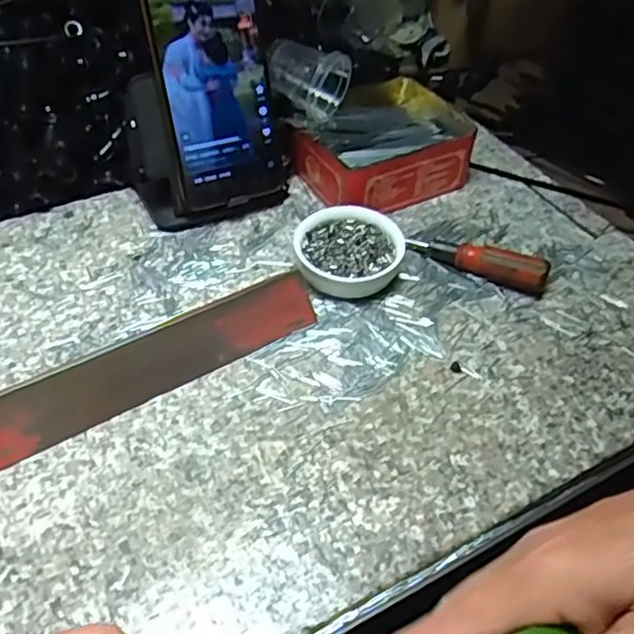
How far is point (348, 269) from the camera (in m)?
0.431
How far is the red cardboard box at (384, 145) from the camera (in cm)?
52.2
